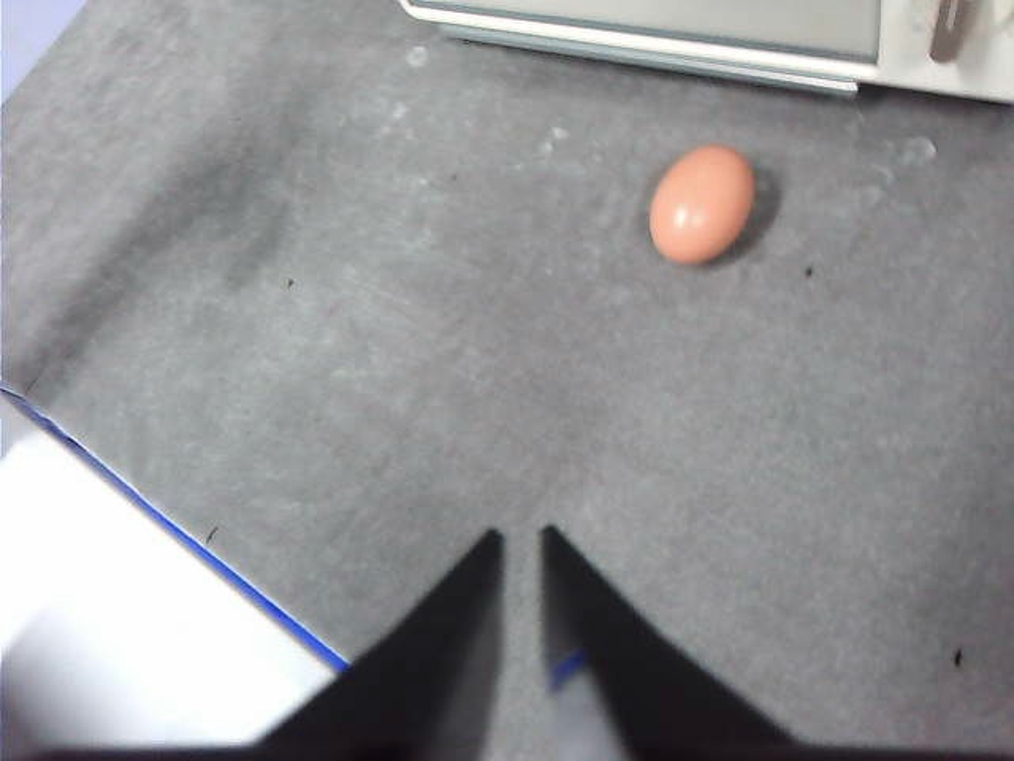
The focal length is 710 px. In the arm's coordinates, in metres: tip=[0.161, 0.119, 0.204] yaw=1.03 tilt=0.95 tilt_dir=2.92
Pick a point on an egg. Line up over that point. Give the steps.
Egg: at (701, 205)
Where the gripper would land: (716, 681)
Gap right in the image ≈ 0.025 m, after correcting for the viewing angle (in raw pixels, the point is left of the landing spot)
Gap up in the image ≈ 0.193 m
Image right, in the arm's axes = (cos(yaw), sin(yaw)) = (cos(1.03), sin(1.03)) = (0.515, 0.857)
Image up, in the arm's axes = (-sin(yaw), cos(yaw)) = (-0.857, 0.515)
Move = gap right * image right + gap up * image up = 0.025 * (0.515, 0.857) + 0.193 * (-0.857, 0.515) = (-0.153, 0.121) m
New position = tip + move = (0.161, 0.119) + (-0.153, 0.121) = (0.008, 0.240) m
Length of the move = sqrt((-0.153)^2 + 0.121^2) = 0.195 m
Lined up already (within 0.02 m)? 0.195 >= 0.02, so no
